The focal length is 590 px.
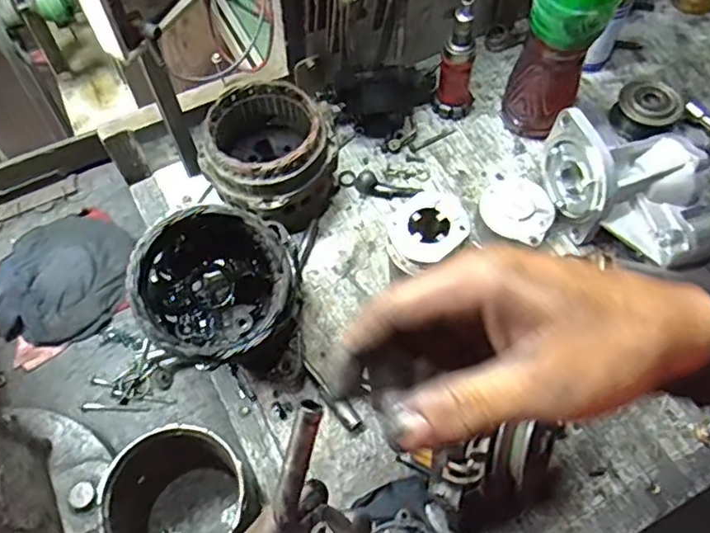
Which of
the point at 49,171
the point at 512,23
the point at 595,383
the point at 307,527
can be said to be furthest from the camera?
the point at 512,23

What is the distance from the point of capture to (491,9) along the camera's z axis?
78.4cm

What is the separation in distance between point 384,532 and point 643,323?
0.319 metres

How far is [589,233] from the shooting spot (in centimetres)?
63.8

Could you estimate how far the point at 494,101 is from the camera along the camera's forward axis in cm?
75.9

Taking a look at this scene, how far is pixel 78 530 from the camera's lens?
0.509 m

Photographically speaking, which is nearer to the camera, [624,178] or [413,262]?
[413,262]

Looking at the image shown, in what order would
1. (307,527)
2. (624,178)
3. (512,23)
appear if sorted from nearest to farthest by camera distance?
(307,527) < (624,178) < (512,23)

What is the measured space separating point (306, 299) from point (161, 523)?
25.5cm

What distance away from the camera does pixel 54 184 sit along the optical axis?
73.1cm

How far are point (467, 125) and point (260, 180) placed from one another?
305 mm

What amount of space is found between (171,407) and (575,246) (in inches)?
18.34

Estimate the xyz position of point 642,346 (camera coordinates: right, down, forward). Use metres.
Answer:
(0.106, 0.029, 0.219)

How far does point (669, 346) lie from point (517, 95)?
0.526 metres

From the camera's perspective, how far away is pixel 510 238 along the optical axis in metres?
0.625

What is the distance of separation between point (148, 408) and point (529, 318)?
485mm

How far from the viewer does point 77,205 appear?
0.740 meters

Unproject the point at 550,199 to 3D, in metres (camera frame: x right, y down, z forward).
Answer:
(0.219, -0.075, 0.665)

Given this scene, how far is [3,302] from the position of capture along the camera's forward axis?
2.131 feet

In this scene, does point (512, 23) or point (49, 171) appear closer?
point (49, 171)

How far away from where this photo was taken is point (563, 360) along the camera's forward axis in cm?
21.5

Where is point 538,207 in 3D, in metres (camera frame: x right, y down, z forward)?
(0.198, -0.063, 0.638)

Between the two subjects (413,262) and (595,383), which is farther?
(413,262)
